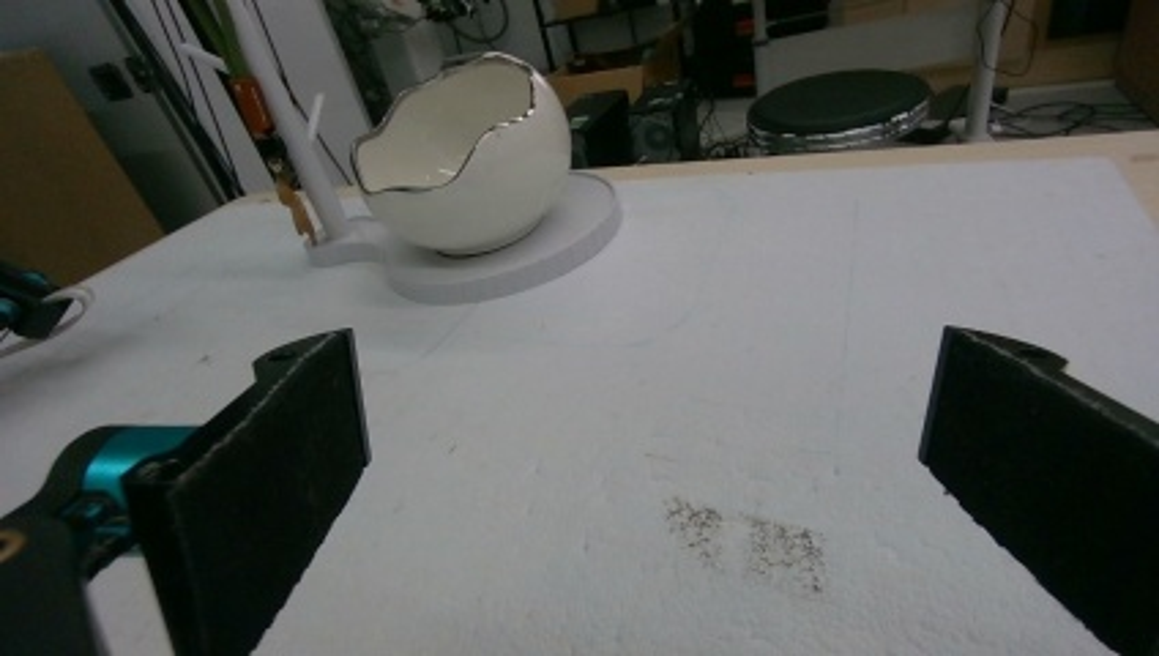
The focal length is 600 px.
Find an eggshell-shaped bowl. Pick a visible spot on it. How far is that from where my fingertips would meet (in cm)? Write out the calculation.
Where the fingertips would meet: at (625, 362), depth ≈ 11.2 cm
Eggshell-shaped bowl: at (460, 203), depth ≈ 32.6 cm
Forward = object depth - fingertip depth = 32.6 - 11.2 = 21.4 cm
Right of the fingertips ≈ -7.4 cm
Down from the fingertips ≈ -7.4 cm
Straight-line distance = sqrt(forward^2 + right^2 + down^2) = sqrt(21.4^2 + (-7.4)^2 + (-7.4)^2) = 23.8 cm
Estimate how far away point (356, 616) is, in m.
0.20
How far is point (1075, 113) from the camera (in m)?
1.85
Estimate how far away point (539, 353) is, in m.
0.29
